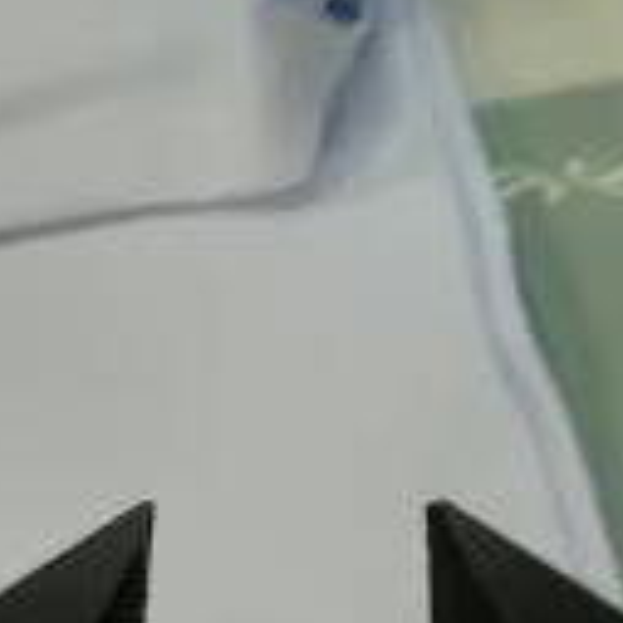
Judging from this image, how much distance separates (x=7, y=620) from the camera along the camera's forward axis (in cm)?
14.0

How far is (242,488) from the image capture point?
31.8 cm

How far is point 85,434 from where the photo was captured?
1.120 ft

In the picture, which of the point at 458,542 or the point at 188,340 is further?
the point at 188,340

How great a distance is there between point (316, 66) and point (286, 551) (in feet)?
0.455

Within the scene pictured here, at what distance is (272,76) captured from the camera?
0.269m

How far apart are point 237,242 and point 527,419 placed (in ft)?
0.280

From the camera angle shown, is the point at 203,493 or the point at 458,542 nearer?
the point at 458,542

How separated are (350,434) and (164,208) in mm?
77

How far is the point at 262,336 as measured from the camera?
29.6 cm

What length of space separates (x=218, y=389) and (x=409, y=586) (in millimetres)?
75

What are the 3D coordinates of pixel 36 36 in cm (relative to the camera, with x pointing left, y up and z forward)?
(7.2, 7.3, 29.5)

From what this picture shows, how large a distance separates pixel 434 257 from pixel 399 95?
0.128 feet

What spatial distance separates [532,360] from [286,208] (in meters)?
0.071

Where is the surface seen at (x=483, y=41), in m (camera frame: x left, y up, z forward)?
(-0.037, 0.059, 0.246)

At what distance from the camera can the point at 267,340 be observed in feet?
0.970

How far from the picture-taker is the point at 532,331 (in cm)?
26.5

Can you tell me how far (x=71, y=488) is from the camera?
354 millimetres

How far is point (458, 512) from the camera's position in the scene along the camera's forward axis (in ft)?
0.624

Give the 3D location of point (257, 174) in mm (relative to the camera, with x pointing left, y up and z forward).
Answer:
(14, 34, 281)
